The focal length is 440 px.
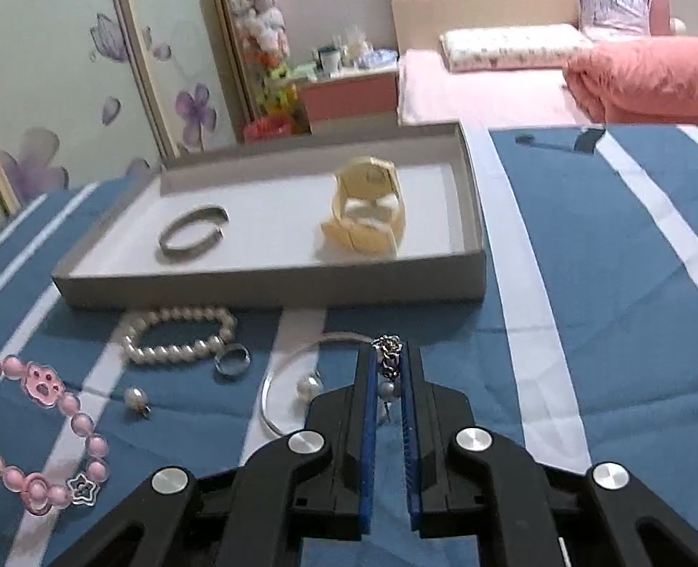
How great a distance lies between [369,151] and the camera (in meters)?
0.406

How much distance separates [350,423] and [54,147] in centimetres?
134.8

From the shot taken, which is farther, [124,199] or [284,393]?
[124,199]

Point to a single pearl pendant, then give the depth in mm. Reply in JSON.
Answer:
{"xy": [137, 399], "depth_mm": 227}

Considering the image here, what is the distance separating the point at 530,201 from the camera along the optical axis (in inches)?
12.49

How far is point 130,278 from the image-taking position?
279 millimetres

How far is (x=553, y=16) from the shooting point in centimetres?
170.2

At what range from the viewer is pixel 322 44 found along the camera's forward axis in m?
2.068

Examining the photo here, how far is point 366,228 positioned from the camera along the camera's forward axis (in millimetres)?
288

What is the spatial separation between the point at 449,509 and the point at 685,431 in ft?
0.538

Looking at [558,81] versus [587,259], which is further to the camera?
[558,81]

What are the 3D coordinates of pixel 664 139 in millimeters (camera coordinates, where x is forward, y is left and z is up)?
(362, -332, 147)

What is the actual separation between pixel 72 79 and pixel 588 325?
1.474 meters

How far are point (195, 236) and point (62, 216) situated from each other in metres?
0.283

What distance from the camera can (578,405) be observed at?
0.595 feet

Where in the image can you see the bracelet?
(31,445)

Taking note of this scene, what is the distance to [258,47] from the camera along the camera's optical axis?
1915mm

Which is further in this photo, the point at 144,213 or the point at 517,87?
the point at 517,87

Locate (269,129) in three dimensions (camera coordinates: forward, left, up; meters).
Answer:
(2.034, 0.396, 0.739)
